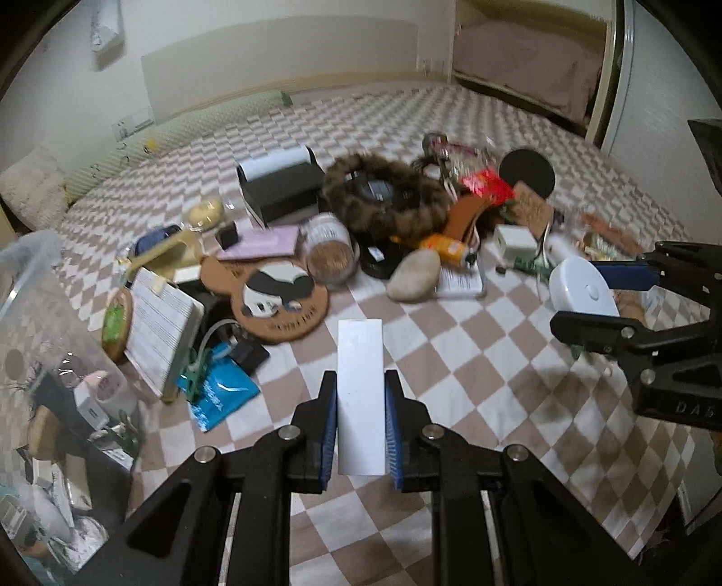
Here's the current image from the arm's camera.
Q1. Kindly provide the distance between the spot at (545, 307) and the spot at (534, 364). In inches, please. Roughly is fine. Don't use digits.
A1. three inches

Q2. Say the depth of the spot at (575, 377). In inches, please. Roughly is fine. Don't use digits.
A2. eight inches

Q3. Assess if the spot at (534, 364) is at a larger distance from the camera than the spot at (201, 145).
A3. nope

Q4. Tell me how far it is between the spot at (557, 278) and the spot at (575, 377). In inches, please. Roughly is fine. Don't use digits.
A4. seven inches

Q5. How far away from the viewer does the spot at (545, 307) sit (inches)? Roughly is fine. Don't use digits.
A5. eleven inches

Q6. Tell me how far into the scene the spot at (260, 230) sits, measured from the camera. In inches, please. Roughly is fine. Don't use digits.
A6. thirteen inches

